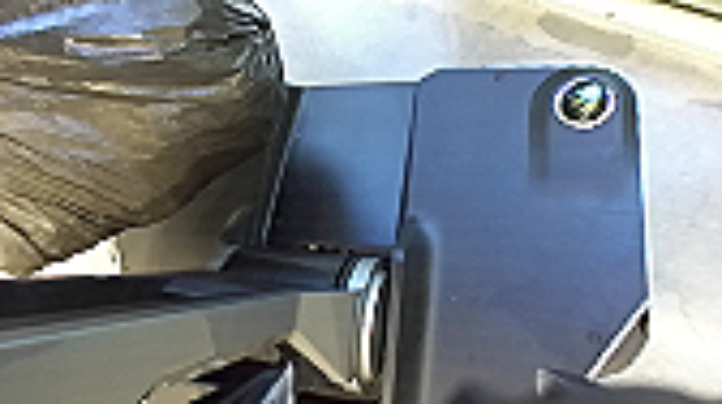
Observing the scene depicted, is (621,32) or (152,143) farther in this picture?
(621,32)

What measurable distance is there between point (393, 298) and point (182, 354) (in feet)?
0.686

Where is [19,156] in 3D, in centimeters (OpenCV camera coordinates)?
(-26.1, -3.5, 29.7)

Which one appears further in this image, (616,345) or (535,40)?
(535,40)

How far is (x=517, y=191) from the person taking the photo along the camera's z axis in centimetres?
39.4

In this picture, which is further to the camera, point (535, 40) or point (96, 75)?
point (535, 40)

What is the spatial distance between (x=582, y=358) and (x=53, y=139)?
18.66 inches

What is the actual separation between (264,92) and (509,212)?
30.6 cm

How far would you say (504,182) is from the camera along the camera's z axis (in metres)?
0.399

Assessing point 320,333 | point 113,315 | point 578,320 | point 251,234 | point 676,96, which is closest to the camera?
point 113,315

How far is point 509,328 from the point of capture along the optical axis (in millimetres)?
364

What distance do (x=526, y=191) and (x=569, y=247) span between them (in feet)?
0.217

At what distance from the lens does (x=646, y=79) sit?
25.50 inches

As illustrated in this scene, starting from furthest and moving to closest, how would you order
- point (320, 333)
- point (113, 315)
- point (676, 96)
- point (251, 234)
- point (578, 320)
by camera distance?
1. point (676, 96)
2. point (251, 234)
3. point (578, 320)
4. point (320, 333)
5. point (113, 315)

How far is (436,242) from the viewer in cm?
39.7

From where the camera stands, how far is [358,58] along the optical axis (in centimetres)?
78.4

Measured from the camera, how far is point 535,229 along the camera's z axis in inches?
15.00

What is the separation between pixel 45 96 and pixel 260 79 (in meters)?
0.201

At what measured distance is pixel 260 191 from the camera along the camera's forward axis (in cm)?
50.7

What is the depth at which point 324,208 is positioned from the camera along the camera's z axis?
48.2 cm

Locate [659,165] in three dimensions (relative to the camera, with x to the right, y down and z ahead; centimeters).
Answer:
(48.9, -6.0, 63.3)

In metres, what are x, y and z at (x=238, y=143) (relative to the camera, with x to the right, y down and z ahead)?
(-0.147, -0.070, 0.472)

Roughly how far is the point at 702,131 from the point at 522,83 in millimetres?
426
